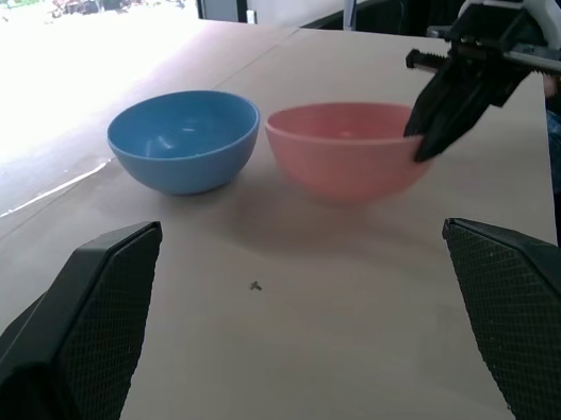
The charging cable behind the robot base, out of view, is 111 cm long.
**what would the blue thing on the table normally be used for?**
It's normally used for holding or serving food.

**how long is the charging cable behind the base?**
The charging cable is 111 cm long.

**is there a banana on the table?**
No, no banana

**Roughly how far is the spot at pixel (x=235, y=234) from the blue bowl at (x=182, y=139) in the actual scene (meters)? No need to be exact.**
~0.14 m

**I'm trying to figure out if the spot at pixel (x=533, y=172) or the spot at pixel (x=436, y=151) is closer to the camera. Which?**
the spot at pixel (x=436, y=151)

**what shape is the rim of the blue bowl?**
Round

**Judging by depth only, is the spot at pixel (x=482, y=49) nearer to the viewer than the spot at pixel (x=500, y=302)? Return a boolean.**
false

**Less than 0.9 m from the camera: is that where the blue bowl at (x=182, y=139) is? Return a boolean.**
true

